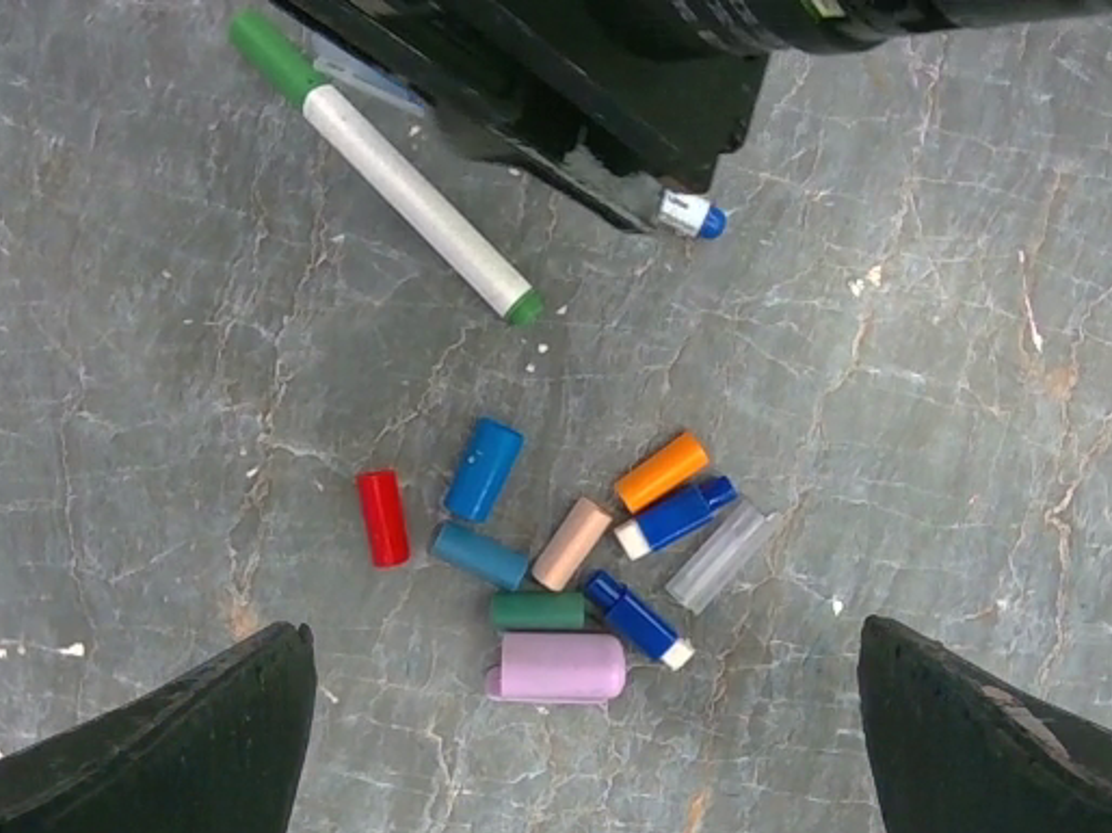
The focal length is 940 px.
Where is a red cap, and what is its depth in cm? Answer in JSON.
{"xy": [386, 520], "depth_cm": 29.8}
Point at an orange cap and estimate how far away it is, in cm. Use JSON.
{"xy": [678, 459], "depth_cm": 30.2}
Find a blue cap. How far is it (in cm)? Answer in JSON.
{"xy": [494, 444], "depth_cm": 29.3}
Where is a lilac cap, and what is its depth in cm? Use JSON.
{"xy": [563, 669], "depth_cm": 29.7}
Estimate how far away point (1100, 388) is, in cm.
31.4
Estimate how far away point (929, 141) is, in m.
0.298
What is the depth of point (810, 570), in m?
0.318
